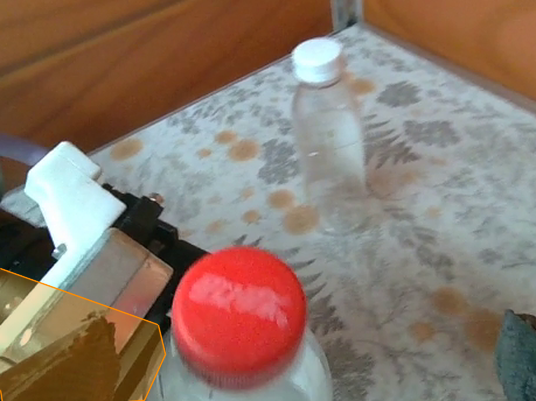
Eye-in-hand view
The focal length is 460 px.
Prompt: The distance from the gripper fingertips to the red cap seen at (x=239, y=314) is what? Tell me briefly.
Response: Something like 1.5 cm.

